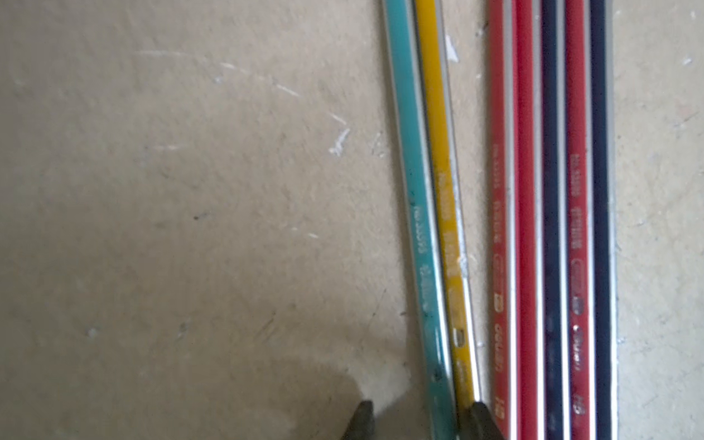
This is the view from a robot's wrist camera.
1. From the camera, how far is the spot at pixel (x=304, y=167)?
96 millimetres
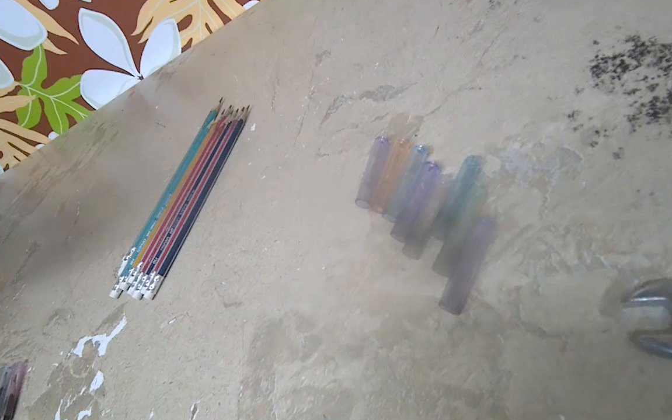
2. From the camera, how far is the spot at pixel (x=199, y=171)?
359 millimetres
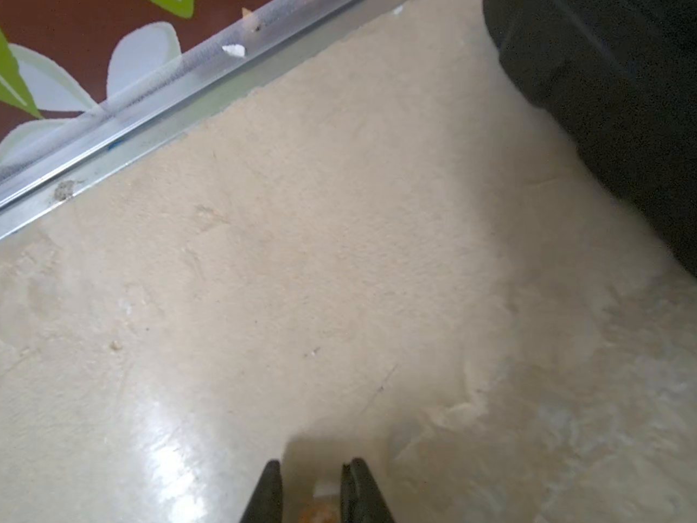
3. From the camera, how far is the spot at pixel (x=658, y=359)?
92 millimetres
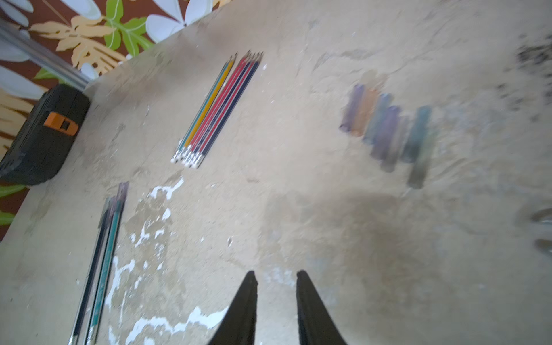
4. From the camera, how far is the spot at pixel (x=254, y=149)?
232 millimetres
